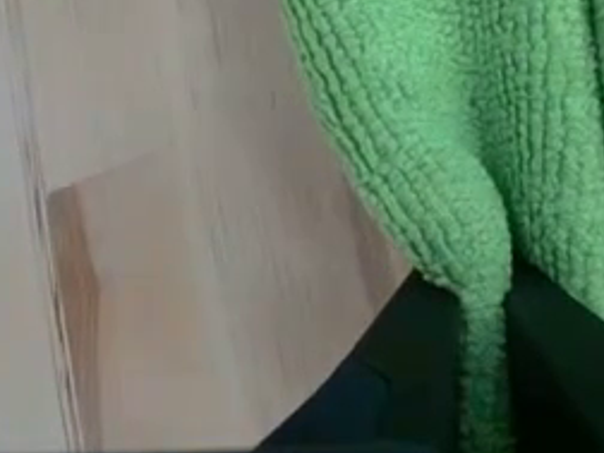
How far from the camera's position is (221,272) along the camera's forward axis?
140 mm

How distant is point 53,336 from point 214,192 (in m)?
0.056

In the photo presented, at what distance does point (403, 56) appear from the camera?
100 millimetres

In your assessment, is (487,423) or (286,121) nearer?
(487,423)

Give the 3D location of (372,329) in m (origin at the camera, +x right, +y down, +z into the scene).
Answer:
(0.008, 0.011, 0.083)

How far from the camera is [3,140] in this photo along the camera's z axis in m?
0.177

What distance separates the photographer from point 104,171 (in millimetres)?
157

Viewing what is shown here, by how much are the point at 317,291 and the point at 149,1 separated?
6.3cm

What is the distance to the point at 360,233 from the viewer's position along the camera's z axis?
12.1cm

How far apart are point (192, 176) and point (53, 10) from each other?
5.1 centimetres

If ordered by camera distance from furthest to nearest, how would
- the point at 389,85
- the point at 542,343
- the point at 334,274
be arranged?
the point at 334,274, the point at 389,85, the point at 542,343

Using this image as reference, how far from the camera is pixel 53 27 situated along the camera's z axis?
0.537 feet

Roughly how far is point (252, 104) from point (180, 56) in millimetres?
19

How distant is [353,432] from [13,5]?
14.2 cm

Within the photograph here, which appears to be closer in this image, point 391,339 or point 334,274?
point 391,339

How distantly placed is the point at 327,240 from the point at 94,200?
0.057m

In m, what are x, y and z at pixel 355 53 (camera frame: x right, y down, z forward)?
(0.007, -0.022, 0.100)

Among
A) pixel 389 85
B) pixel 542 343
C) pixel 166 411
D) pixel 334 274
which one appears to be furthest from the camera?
pixel 166 411

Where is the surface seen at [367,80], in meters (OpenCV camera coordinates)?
(0.009, -0.019, 0.099)

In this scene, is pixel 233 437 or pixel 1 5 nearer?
pixel 233 437

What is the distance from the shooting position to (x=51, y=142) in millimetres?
167

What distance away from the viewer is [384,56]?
100 millimetres

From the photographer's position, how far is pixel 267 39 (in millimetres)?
129
